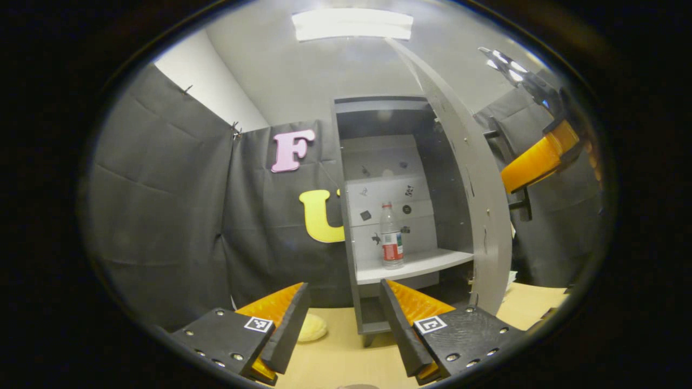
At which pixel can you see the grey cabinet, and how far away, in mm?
(346, 216), 420 mm

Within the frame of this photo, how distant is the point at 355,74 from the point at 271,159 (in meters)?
1.701

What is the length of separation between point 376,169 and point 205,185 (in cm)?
95.0

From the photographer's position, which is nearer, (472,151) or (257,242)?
(472,151)

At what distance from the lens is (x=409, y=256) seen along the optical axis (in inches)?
24.50

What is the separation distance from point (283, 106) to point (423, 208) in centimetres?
247.1

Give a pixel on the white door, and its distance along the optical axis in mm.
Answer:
(484,200), 329 mm

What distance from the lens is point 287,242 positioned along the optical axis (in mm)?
821

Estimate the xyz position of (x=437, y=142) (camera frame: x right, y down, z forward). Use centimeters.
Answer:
(35.2, -23.4, 56.0)

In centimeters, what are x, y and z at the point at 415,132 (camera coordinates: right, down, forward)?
(34.7, -36.3, 75.0)

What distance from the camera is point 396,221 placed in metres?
0.502

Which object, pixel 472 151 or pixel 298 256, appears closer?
pixel 472 151

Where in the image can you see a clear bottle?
[391,237]

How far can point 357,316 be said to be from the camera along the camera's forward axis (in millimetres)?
360

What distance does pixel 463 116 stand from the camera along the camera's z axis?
34.1 cm

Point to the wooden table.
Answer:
(346, 356)

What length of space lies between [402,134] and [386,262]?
2.265 feet

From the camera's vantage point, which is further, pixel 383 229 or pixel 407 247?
pixel 407 247

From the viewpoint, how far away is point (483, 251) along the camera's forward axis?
0.326 metres

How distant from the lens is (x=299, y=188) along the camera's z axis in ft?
3.073

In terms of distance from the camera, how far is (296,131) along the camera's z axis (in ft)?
3.616
